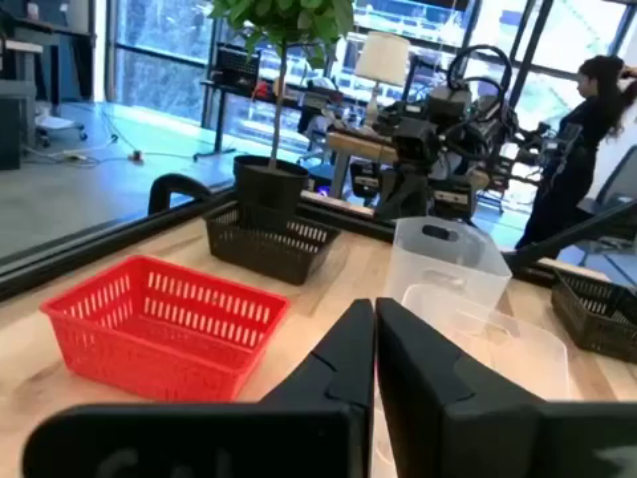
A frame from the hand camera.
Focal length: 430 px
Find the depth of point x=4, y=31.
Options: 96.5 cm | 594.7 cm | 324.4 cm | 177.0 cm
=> 324.4 cm
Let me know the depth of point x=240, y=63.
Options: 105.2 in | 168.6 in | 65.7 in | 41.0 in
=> 168.6 in
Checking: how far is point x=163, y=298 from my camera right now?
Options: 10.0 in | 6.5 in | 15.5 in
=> 15.5 in
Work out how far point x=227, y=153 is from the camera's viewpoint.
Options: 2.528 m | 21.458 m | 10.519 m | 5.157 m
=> 5.157 m
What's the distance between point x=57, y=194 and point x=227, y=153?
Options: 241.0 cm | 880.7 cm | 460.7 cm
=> 241.0 cm
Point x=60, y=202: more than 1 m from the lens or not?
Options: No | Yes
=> Yes
